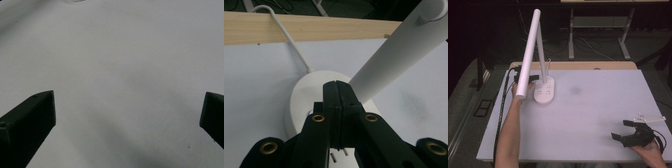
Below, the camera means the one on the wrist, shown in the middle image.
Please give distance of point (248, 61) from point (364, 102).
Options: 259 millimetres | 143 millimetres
143 millimetres
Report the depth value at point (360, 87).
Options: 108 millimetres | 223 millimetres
108 millimetres
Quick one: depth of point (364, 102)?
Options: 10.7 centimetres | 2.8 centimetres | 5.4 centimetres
10.7 centimetres
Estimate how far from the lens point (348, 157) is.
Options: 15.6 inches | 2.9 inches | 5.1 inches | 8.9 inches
5.1 inches
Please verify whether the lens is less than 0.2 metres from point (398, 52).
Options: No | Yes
Yes
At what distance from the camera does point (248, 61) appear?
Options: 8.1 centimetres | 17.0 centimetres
17.0 centimetres
